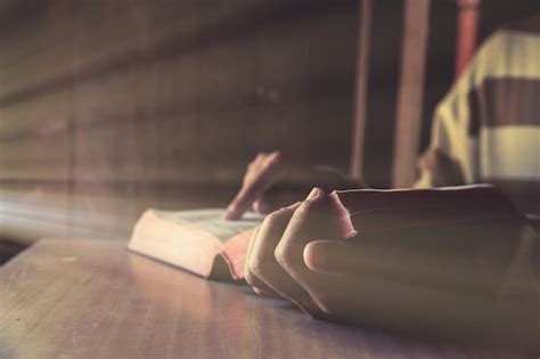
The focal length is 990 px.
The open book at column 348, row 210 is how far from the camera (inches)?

About 25in.

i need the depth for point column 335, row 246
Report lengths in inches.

24in, roughly.

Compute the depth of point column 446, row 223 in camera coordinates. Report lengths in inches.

26in from the camera.

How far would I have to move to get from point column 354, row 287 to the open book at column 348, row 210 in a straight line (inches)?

The distance is about 2in.

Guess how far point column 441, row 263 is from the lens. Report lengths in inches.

Maybe 25in.

